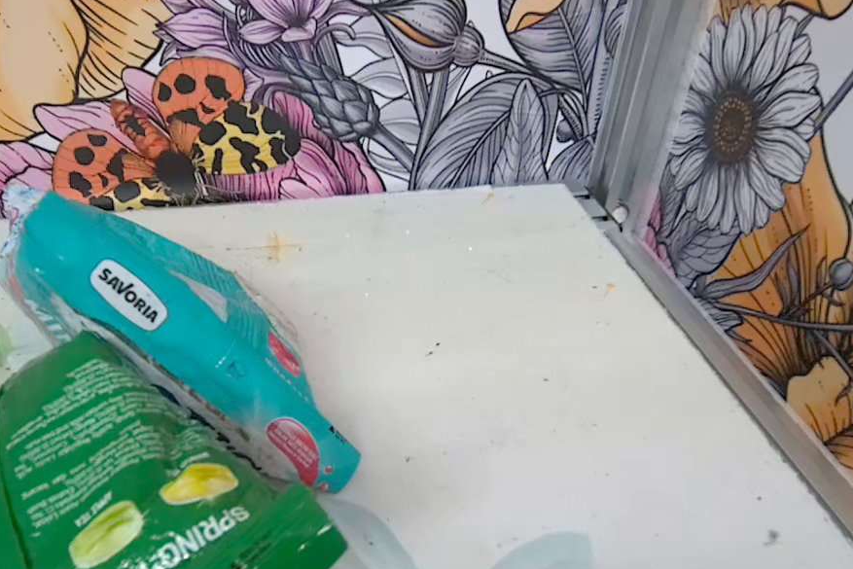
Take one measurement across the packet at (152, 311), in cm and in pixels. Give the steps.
Physical span ≈ 11.7 cm
Edges: (12, 223), (333, 426)
Span in the image = √((333 - 12)² + (426 - 223)²) = 380 px
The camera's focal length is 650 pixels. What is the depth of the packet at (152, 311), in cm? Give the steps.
Distance from the camera = focal length · physical span / span in the image = 650 · 11.7 / 380 = 20.0 cm
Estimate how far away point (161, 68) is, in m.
0.384
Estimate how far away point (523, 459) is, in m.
0.273
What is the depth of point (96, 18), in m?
0.361
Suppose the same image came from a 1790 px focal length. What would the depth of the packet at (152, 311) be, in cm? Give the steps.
Distance from the camera = focal length · physical span / span in the image = 1790 · 11.7 / 380 = 55.1 cm
